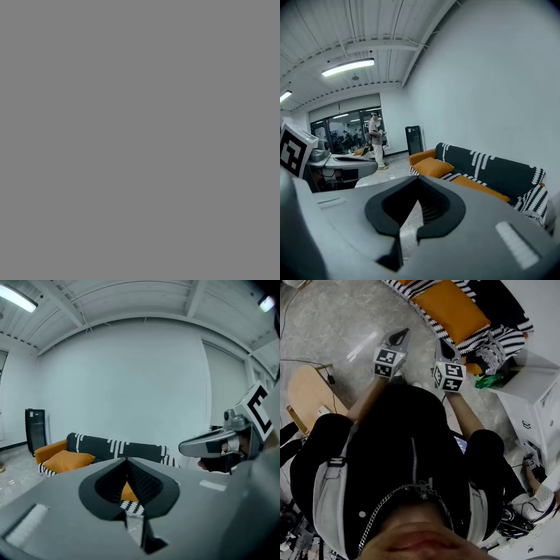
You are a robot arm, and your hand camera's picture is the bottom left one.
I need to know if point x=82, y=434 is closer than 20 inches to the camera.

no

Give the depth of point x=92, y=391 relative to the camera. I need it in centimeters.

around 108.0 centimeters

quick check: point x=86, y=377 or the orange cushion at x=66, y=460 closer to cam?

the orange cushion at x=66, y=460

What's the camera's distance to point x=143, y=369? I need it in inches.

around 40.4 inches

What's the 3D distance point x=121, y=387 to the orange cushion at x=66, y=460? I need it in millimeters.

around 1095 millimeters

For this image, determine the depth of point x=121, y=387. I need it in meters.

around 1.056 meters

